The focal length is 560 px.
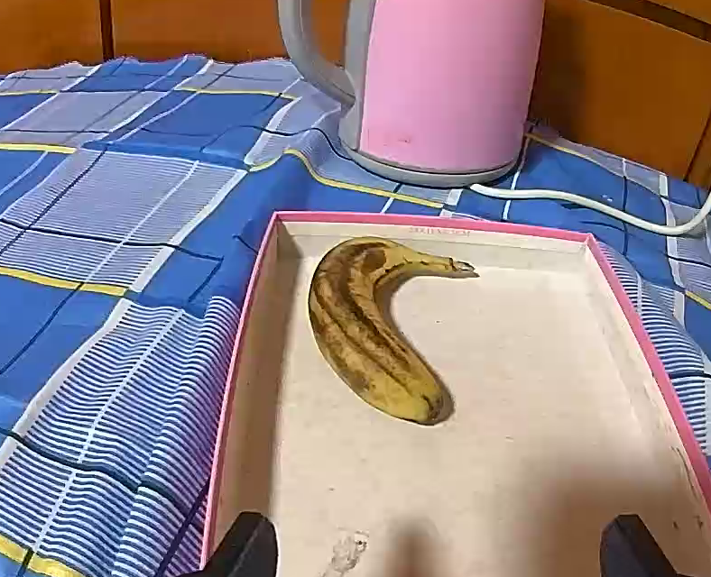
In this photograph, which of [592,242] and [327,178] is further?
[327,178]

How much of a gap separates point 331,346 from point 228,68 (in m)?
0.472

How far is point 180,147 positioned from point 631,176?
0.385m

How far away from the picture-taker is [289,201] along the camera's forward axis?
1.162ft

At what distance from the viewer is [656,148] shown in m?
0.482

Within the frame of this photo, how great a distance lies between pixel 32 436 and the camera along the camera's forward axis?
21.1cm

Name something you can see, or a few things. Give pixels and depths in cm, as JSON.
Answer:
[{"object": "pink-rimmed white tray", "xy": [531, 405], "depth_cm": 23.7}, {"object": "spotted banana", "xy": [365, 330], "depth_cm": 23.3}, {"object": "pink kettle", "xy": [441, 13], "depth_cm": 31.7}]

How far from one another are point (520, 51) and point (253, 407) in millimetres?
286

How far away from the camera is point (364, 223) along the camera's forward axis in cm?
30.5

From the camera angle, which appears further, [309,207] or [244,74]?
[244,74]

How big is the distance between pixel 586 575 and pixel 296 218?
22.7 centimetres

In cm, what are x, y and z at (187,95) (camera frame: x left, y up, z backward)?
(17.7, 20.2, -53.2)

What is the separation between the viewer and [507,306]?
0.954 ft

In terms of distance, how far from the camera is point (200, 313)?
28.1cm

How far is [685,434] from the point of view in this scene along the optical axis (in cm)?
19.5

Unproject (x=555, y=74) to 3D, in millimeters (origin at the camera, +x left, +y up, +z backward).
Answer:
(-185, 215, -488)

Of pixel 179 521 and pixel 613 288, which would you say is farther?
pixel 613 288

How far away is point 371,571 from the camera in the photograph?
0.575 feet
